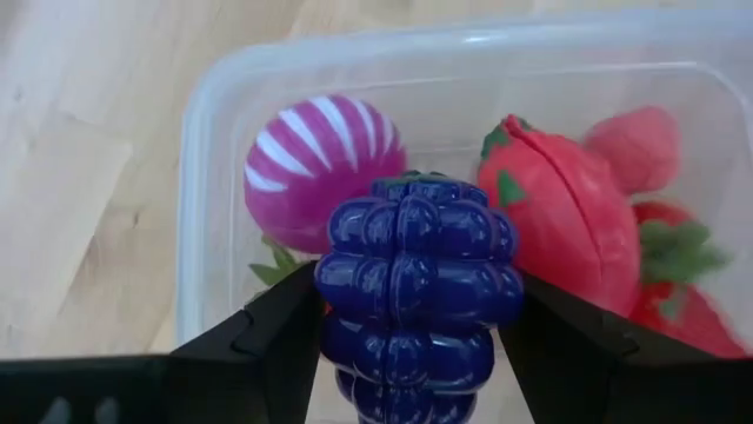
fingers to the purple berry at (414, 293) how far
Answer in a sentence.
I estimate 34 mm.
